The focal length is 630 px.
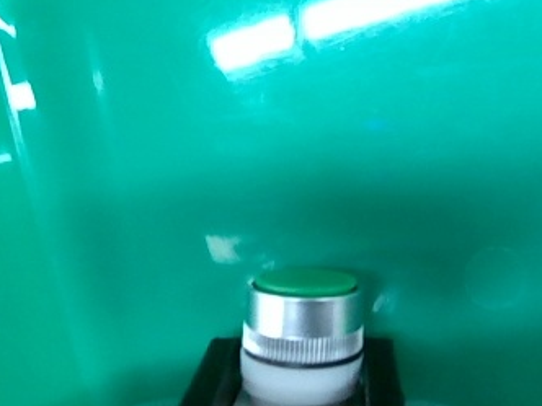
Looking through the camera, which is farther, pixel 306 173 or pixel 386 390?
pixel 306 173

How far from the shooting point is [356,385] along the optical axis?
149 millimetres

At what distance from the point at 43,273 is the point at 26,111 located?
4.3 cm

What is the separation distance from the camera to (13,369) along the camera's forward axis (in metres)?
0.16

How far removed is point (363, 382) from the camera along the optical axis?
0.15 m

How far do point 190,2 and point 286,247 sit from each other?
68 mm

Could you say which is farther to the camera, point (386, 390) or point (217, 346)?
point (217, 346)

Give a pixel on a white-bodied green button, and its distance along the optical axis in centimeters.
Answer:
(302, 341), 14.3 centimeters

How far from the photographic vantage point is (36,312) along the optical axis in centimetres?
17.2

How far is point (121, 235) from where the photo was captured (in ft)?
0.57

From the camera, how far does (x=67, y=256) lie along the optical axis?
17.7 cm

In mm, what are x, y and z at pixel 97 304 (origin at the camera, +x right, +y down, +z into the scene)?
(-46, 27, 178)

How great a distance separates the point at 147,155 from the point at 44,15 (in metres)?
0.05

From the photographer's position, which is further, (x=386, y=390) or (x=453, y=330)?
(x=453, y=330)

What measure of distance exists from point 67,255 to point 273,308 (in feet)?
0.21

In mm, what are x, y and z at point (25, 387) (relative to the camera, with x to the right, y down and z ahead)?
(-59, 44, 166)

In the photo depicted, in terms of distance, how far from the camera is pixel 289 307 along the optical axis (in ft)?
0.46

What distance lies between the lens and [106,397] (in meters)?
0.18
